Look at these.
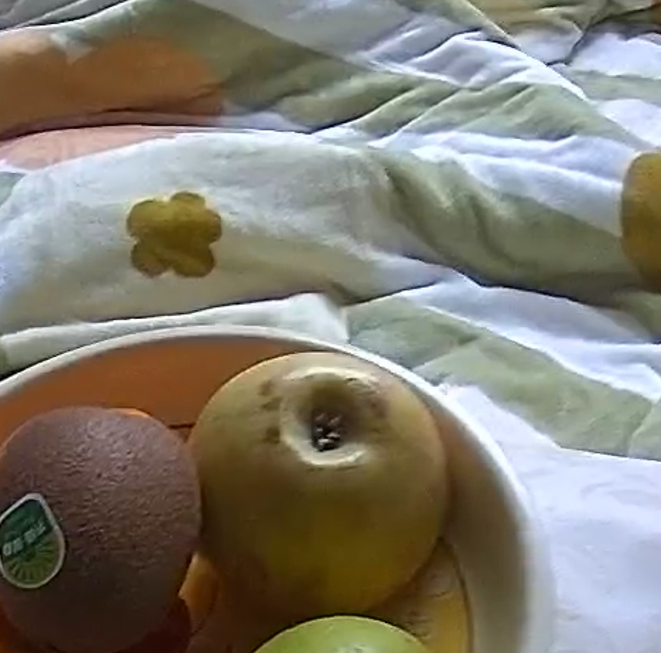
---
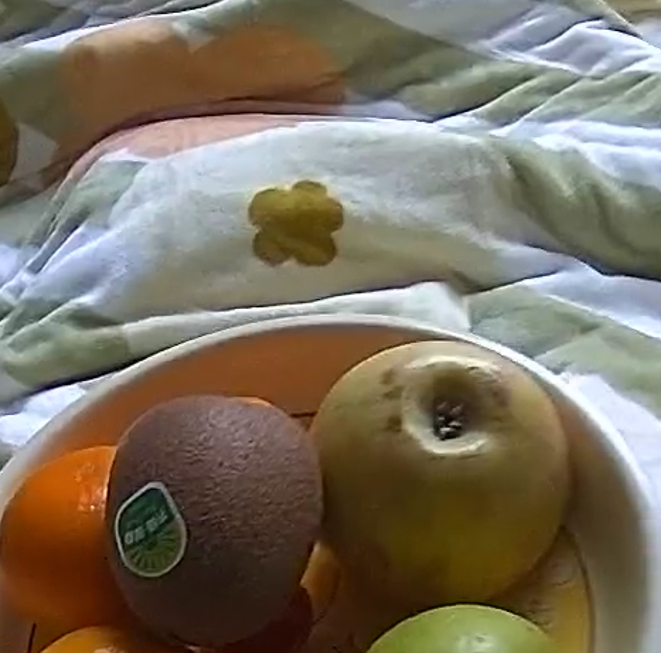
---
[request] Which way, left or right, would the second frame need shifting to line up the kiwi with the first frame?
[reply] left
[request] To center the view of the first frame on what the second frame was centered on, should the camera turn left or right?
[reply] left
